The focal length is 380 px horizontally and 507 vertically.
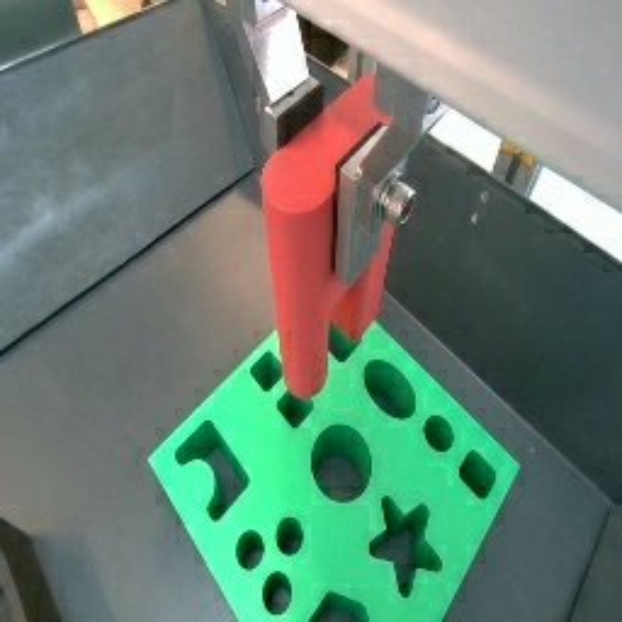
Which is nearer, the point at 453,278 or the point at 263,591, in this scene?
the point at 263,591

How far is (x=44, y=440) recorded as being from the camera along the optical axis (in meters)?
0.384

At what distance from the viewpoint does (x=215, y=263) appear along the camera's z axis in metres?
0.500

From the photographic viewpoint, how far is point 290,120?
124mm

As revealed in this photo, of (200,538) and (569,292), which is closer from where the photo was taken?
(200,538)

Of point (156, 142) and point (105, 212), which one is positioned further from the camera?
point (156, 142)

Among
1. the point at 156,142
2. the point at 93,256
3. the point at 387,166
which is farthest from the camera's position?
the point at 156,142

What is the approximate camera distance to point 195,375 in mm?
422

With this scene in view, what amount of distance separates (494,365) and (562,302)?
87 mm

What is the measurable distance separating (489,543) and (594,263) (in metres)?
0.207

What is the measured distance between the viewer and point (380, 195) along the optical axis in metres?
0.109

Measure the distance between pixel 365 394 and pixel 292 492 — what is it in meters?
0.096

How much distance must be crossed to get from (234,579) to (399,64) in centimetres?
29.0

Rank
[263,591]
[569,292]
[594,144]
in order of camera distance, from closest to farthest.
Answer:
[594,144]
[263,591]
[569,292]

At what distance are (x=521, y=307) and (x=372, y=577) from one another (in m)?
0.240

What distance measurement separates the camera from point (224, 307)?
467 millimetres

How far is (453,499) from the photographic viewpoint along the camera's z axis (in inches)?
12.38

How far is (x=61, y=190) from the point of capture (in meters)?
0.493

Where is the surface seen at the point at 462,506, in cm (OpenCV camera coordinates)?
(13.1, 12.2, 31.2)

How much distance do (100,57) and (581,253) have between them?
0.607 metres

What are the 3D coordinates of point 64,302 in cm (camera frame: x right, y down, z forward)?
(-29.8, -0.8, 46.7)

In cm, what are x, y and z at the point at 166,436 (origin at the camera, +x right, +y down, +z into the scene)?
(-14.2, 9.7, 38.9)

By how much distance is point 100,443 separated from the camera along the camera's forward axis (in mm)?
384
